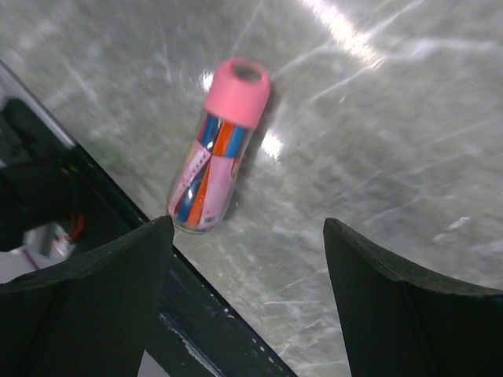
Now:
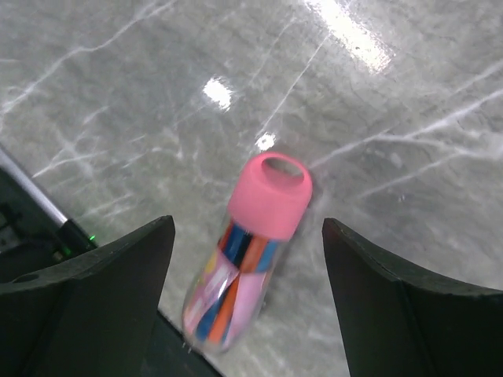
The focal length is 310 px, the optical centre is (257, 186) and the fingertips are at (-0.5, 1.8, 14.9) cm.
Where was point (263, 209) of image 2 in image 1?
[231, 97]
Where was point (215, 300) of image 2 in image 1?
[192, 180]
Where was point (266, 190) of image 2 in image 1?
[233, 82]
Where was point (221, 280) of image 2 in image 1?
[196, 162]
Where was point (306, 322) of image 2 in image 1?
[271, 218]
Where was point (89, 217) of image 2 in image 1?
[92, 138]
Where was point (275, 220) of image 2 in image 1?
[241, 108]
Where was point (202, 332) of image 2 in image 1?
[182, 213]
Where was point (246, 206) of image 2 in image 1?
[218, 97]
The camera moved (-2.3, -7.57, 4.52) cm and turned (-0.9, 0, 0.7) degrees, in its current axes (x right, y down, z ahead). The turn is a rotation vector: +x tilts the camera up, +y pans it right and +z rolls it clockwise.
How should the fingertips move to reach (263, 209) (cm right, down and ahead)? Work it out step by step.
Match in image 1: (231, 97)
Lens distortion: small
Without the rotation = (231, 97) rotated by (0.9, 0, -0.7) degrees = (230, 92)
Parallax in y = 92 - 209 = -117 px
Pixels from centre = 92 - 186 = -94 px
Depth = (focal length · move down - pixels from centre · move ahead) / parallax = (310 · (-7.57) - (-94) · 4.52) / (-117) = (-2346.7 - (-424.88)) / (-117) = -1921.82 / (-117) = 16.4 cm
Right of the camera = (x - centre x) · depth / focal length = (263 - 257) · 16.4 / 310 = 0.3 cm
Down from the camera = (y - centre y) · depth / focal length = (209 - 186) · 16.4 / 310 = 1.2 cm
Offset = (right, down, depth) - fingertips = (0.3, 1.2, 16.4) - (-0.5, 1.8, 14.9) = (0.8, -0.6, 1.5) cm
Between the fingers? maybe
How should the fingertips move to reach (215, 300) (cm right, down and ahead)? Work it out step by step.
Match in image 1: (192, 180)
Lens distortion: small
Without the rotation = (192, 180) rotated by (0.9, 0, -0.7) degrees = (192, 176)
Parallax in y = 176 - 300 = -124 px
Pixels from centre = 176 - 186 = -10 px
Depth = (focal length · move down - pixels from centre · move ahead) / parallax = (310 · (-7.57) - (-10) · 4.52) / (-124) = (-2346.7 - (-45.2)) / (-124) = -2301.5 / (-124) = 18.6 cm
Right of the camera = (x - centre x) · depth / focal length = (215 - 257) · 18.6 / 310 = -2.5 cm
Down from the camera = (y - centre y) · depth / focal length = (300 - 186) · 18.6 / 310 = 6.8 cm
Offset = (right, down, depth) - fingertips = (-2.5, 6.8, 18.6) - (-0.5, 1.8, 14.9) = (-2.0, 5.0, 3.7) cm
Between the fingers? no
